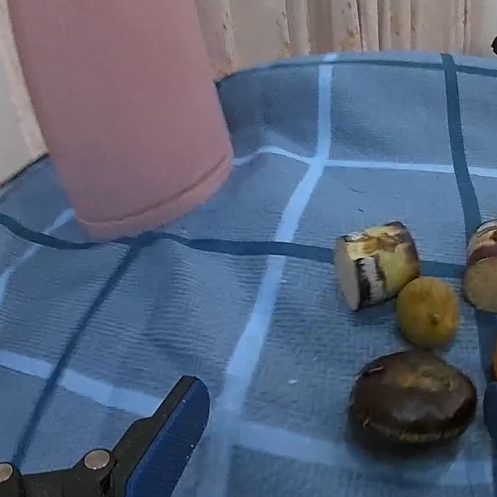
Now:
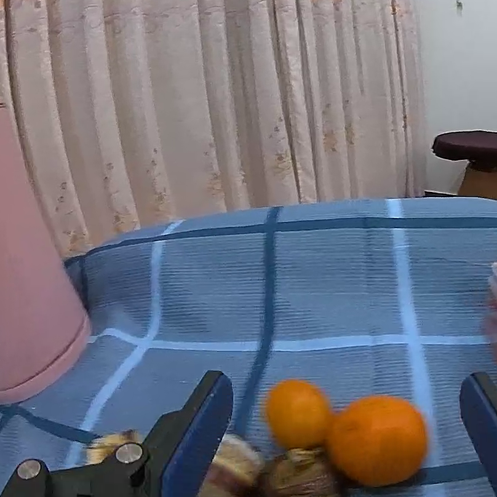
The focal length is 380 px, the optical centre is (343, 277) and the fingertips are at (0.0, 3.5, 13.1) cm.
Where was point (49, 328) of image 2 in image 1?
[202, 140]
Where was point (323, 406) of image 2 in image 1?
out of view
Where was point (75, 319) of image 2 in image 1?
[226, 136]
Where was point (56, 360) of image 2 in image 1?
[204, 179]
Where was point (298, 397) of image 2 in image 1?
out of view
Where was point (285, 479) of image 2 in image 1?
out of view
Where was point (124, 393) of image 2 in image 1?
[322, 203]
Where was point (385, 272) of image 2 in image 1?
out of view
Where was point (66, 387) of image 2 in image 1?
[229, 204]
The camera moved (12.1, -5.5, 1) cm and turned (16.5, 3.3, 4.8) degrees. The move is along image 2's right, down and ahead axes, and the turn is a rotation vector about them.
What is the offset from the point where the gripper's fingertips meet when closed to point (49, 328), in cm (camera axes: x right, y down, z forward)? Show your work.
Match in image 1: (202, 140)
Lens distortion: too large to triangulate
Depth ≈ 23.1 cm
Right of the camera ≈ -23.2 cm
Down from the camera ≈ 4.0 cm
From the fingertips = (right, down, depth) − fingertips = (-23.2, 4.0, 23.1) − (0.0, 3.5, 13.1) = (-23.2, 0.5, 10.0) cm
Would the fingertips close on that exact spot? no
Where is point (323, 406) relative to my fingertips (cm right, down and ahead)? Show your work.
Match in image 1: out of view, so can't triangulate
Depth ≈ 17.9 cm
Right of the camera ≈ -1.0 cm
Down from the camera ≈ 6.3 cm
From the fingertips = (right, down, depth) − fingertips = (-1.0, 6.3, 17.9) − (0.0, 3.5, 13.1) = (-1.0, 2.8, 4.8) cm
Would the fingertips close on that exact spot? no
